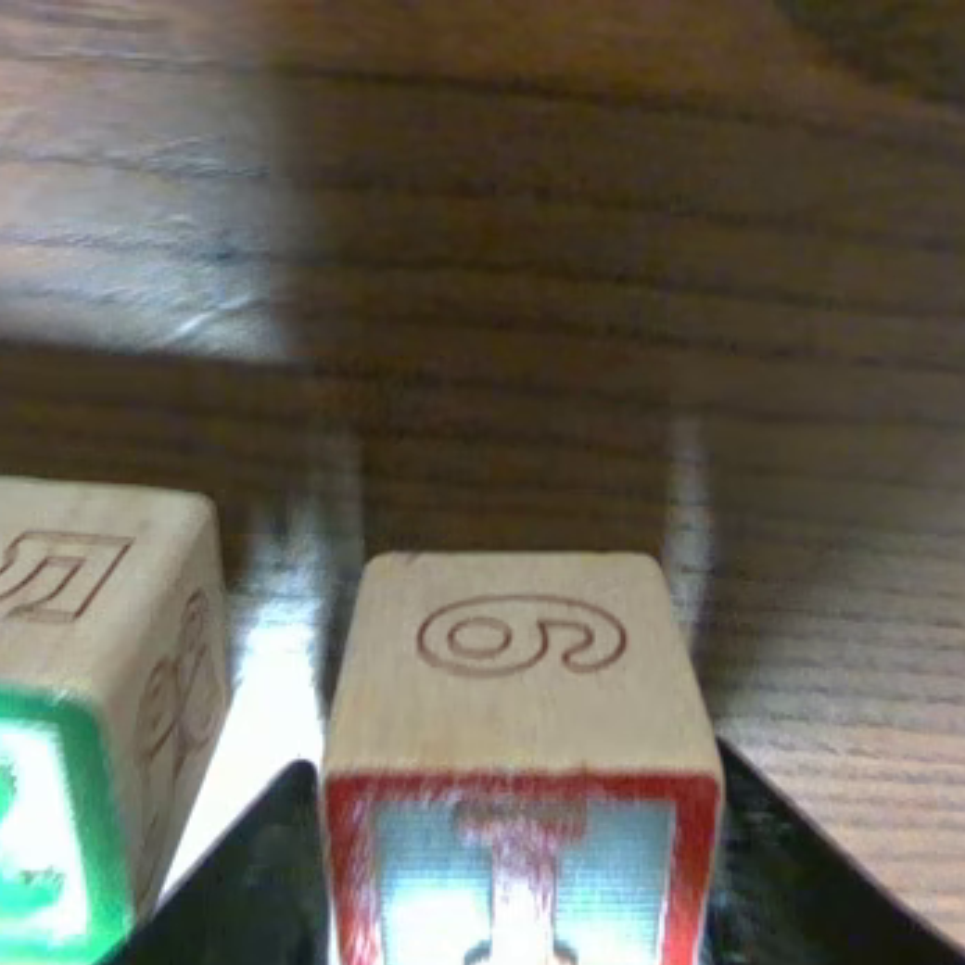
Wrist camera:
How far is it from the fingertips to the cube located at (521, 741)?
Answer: 30 mm
